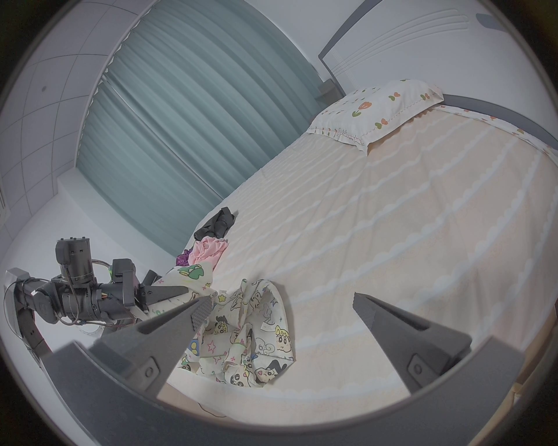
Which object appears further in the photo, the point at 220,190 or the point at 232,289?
the point at 220,190

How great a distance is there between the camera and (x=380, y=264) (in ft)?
0.620

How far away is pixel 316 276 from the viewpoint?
0.831ft

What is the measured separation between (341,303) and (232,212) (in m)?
0.852

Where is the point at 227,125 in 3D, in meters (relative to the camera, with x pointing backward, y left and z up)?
(-1.293, 0.505, 0.969)

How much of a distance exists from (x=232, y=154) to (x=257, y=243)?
4.429ft

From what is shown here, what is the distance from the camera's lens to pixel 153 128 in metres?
1.185

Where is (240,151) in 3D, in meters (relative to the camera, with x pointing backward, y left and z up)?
(-1.459, 0.401, 0.756)

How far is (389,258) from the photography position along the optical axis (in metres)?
0.185

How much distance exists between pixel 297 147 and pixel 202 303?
102.2 centimetres

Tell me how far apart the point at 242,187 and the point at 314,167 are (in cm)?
86.5

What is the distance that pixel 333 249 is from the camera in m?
0.266

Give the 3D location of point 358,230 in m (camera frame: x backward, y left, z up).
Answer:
(-0.254, -0.145, -0.012)

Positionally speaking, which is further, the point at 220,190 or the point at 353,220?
the point at 220,190

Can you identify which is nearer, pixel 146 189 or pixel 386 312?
pixel 386 312

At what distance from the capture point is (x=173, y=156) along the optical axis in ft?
4.619

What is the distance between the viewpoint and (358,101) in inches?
19.04

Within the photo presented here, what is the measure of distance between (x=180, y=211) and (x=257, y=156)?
4.232 ft

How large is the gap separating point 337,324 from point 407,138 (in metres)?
0.471

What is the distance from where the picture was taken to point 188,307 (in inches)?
2.52

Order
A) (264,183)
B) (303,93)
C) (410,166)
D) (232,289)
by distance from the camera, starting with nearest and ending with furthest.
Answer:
(410,166), (232,289), (264,183), (303,93)

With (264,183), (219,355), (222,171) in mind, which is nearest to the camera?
(219,355)

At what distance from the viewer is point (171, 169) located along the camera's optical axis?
149.1 cm
